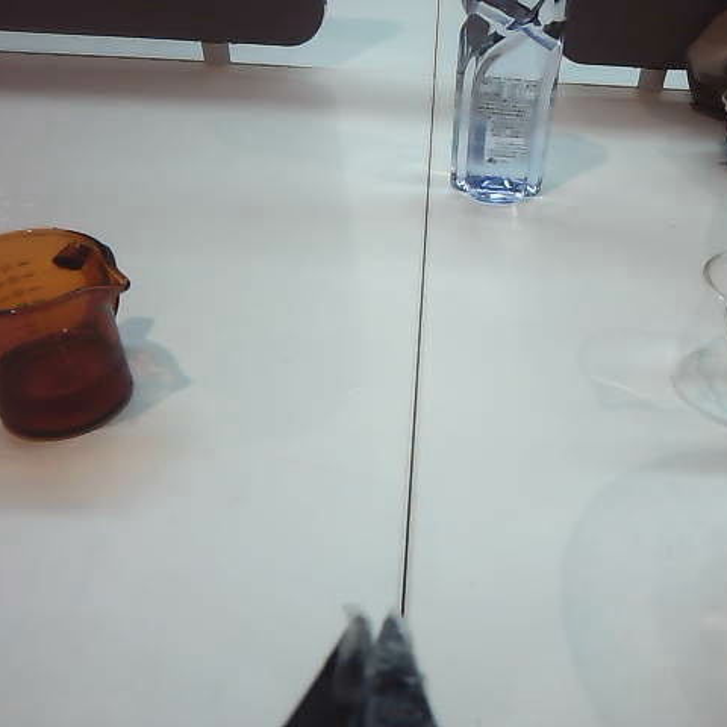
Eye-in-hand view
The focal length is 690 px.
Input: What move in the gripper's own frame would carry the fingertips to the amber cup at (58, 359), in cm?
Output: The gripper should go 13.3 cm left, 4.9 cm down and 14.9 cm forward.
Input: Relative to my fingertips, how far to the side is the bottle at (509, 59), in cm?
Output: Around 4.0 cm right.
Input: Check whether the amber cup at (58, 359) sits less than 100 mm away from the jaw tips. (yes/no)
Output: no
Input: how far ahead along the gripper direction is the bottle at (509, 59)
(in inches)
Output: Roughly 14.3 in ahead of the tips.
